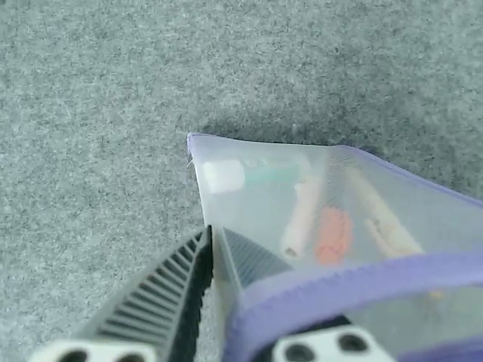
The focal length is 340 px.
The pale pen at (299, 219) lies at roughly 24.8 cm from the camera.
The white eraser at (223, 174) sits 25.4 cm from the camera.
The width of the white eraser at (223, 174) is 2.9 cm.
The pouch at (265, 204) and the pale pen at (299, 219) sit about 2.8 cm from each other.
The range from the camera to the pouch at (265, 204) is 25.2 cm.
